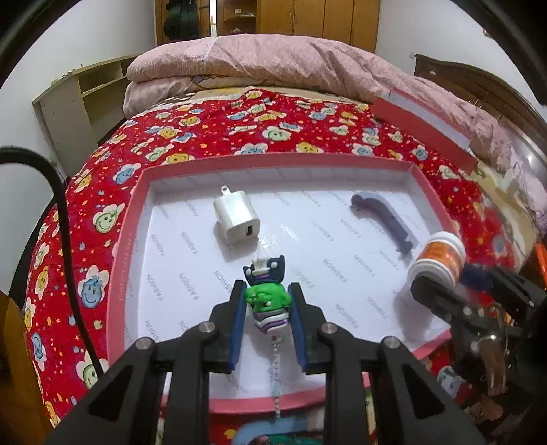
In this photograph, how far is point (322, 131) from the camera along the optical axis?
0.289m

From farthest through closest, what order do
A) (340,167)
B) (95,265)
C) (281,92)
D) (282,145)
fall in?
(281,92) > (282,145) > (340,167) > (95,265)

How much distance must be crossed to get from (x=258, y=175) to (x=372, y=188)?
121 millimetres

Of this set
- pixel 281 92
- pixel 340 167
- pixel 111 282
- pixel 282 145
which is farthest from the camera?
pixel 281 92

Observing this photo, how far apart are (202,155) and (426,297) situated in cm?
25.9

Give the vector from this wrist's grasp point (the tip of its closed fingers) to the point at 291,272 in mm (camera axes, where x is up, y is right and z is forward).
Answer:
(7, 20, 17)

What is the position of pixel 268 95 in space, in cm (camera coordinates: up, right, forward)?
(29.9, 0.9, 38.2)

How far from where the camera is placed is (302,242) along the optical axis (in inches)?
6.35

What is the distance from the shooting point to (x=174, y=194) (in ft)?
0.581

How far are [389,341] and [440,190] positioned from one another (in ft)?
0.916

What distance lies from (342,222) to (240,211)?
9.0 centimetres

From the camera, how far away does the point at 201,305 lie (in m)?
0.132

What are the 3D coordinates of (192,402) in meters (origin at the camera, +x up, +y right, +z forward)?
(-0.048, -0.021, 0.043)

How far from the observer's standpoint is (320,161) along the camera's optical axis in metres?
0.178

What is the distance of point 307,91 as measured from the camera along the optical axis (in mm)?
551

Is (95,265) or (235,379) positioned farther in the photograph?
(95,265)

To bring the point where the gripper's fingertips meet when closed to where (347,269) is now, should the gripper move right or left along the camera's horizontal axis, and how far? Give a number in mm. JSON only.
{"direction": "right", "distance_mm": 64}

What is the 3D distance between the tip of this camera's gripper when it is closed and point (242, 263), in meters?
0.028

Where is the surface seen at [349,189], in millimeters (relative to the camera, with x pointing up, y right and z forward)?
(45, 85, 195)

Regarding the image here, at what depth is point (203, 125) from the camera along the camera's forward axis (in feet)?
0.959

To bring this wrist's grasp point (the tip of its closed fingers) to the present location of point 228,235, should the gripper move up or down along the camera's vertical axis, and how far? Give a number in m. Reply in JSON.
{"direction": "up", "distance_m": 0.034}

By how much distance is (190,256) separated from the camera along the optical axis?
0.150 metres

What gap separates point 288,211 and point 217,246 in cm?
6.6

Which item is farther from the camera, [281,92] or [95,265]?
[281,92]

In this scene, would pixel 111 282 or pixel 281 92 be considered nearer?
pixel 111 282

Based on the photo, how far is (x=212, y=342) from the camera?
73 millimetres

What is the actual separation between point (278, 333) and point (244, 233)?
0.241ft
